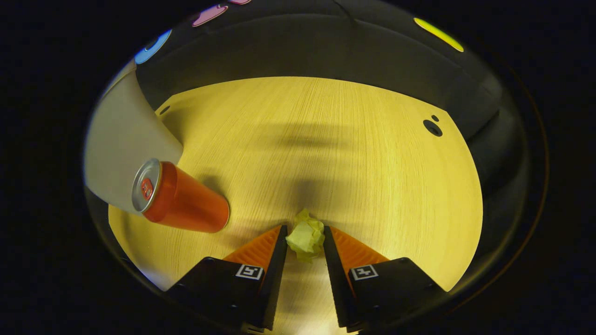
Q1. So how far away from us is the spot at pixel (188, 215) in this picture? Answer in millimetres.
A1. The spot at pixel (188, 215) is at a depth of 96 mm.

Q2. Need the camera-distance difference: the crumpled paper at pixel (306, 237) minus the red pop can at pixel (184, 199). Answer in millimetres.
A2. In this image, the crumpled paper at pixel (306, 237) is behind the red pop can at pixel (184, 199) by roughly 29 mm.

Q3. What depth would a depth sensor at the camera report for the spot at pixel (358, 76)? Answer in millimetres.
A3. The camera sees the spot at pixel (358, 76) at a depth of 284 mm.

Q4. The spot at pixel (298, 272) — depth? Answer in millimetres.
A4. The spot at pixel (298, 272) has a depth from the camera of 128 mm.

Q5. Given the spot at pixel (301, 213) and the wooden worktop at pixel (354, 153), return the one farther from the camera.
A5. Between the spot at pixel (301, 213) and the wooden worktop at pixel (354, 153), the greater distance from the camera belongs to the wooden worktop at pixel (354, 153).

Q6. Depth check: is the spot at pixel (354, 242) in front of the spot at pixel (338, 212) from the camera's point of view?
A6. yes

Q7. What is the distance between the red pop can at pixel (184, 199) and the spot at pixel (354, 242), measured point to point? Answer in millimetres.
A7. The 3D distance between the red pop can at pixel (184, 199) and the spot at pixel (354, 242) comes to 146 mm.

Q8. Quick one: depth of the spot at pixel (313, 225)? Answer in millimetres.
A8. The camera depth at the spot at pixel (313, 225) is 127 mm.

